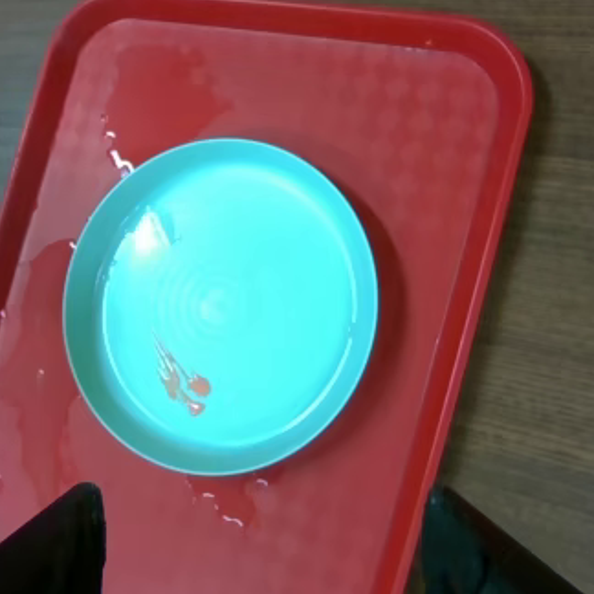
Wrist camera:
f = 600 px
Aiming the tool tip at the red tray located at x=387, y=92 without moving forward requires 0.067 m right and 0.037 m up.
The forward offset of the plate located at x=220, y=288 from the gripper's fingertips along the gripper's pointing direction is 0.242 m.
The lateral move that lines the hand up with the plate located at x=220, y=288 is 0.025 m left.
